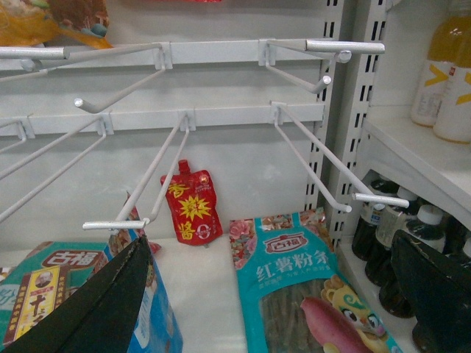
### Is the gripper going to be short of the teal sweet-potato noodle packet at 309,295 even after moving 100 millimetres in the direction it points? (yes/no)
Yes.

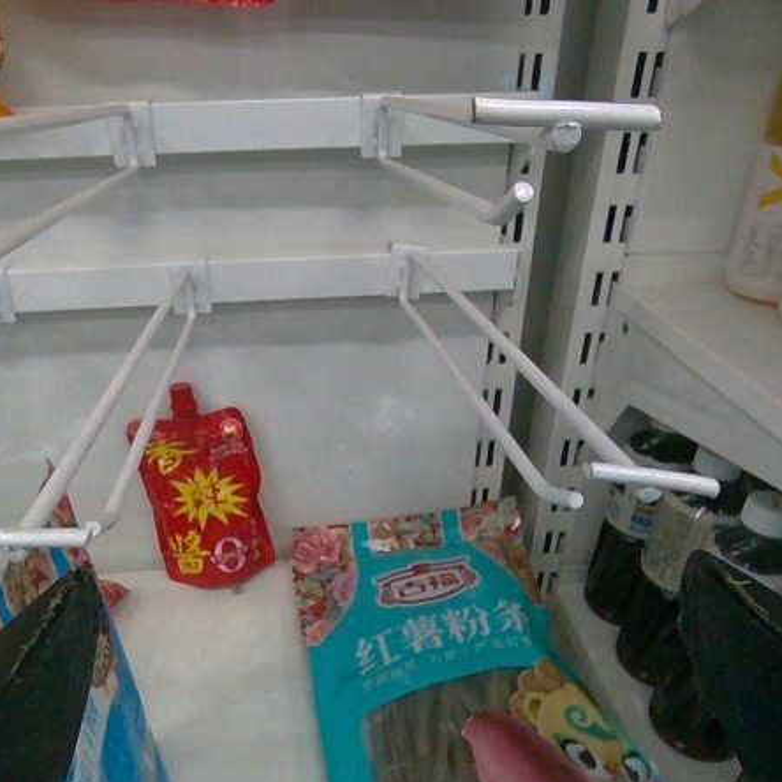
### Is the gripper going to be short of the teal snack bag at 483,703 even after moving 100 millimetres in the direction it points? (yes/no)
Yes.

